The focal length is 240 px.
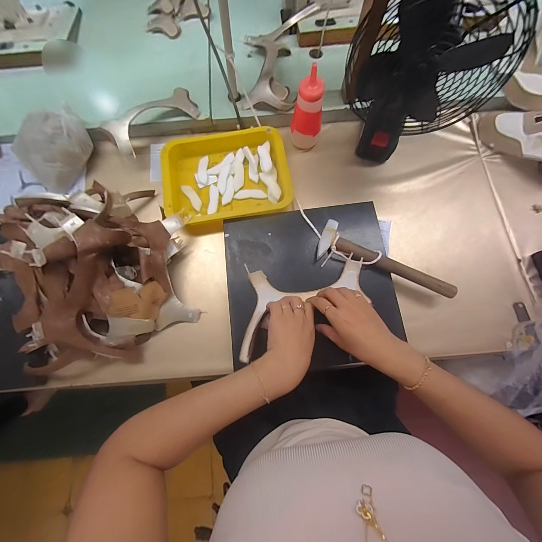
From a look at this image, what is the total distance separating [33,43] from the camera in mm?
568

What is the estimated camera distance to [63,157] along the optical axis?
1.587 ft

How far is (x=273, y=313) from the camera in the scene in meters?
0.354

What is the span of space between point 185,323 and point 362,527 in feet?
1.200

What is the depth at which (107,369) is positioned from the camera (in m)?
0.431

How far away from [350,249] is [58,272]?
0.493 meters

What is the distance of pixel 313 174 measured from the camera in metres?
0.535

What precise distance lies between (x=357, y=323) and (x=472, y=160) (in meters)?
0.483

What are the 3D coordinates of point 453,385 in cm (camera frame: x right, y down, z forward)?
(23.1, 14.4, 30.0)

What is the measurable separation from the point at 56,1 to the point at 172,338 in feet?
2.975

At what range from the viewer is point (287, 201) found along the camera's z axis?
480 mm

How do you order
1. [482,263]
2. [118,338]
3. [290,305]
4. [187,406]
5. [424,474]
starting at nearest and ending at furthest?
[424,474] < [187,406] < [290,305] < [118,338] < [482,263]

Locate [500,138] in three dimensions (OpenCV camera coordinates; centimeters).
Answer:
(49.9, -28.9, 51.5)

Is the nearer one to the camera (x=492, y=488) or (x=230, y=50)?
(x=492, y=488)

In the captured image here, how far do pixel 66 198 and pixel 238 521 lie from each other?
0.482m

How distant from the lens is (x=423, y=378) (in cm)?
29.9

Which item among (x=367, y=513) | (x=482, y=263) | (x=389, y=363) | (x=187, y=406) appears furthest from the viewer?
(x=482, y=263)

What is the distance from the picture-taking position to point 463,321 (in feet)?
1.449

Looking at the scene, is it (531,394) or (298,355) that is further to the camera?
(531,394)

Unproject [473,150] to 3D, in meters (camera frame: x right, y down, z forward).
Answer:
(0.452, -0.268, 0.527)

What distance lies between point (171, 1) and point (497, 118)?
2.670 feet

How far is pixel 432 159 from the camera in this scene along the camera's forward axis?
1.717 feet
